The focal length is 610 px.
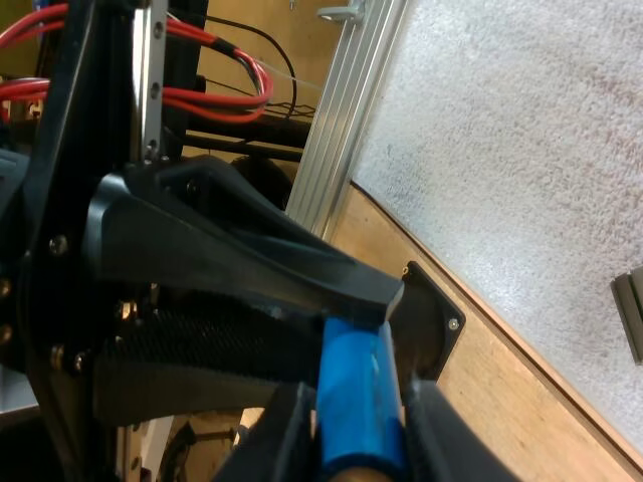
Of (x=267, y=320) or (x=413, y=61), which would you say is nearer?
(x=267, y=320)

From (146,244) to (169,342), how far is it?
1.24 inches

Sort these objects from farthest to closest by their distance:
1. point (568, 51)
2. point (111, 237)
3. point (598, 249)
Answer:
point (568, 51) > point (598, 249) > point (111, 237)

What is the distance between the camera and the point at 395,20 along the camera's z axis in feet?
1.720

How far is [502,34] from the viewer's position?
416 mm

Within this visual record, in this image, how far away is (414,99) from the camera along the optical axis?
1.641ft

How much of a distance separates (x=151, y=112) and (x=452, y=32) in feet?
1.153

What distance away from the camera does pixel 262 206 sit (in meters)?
0.178

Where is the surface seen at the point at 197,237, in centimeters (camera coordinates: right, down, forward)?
(-3.2, -0.3, 14.8)

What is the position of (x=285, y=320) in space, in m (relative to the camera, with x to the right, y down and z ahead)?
(-0.013, 0.020, 0.179)

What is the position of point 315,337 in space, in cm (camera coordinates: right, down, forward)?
(-0.4, 2.5, 17.6)

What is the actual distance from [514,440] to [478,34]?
27.8cm

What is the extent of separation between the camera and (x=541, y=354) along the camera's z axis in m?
0.371

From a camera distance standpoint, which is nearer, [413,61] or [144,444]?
[144,444]

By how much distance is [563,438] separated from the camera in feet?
1.161

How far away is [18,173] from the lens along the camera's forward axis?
0.159 m

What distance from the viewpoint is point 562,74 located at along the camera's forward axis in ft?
1.215

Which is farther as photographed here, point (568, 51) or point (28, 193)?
point (568, 51)

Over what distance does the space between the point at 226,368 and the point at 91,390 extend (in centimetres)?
4.4

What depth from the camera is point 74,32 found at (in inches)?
6.01

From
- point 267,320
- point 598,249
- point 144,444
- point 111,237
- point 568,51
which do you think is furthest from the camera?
point 568,51

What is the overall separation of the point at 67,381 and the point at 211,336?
41mm

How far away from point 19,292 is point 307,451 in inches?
3.81
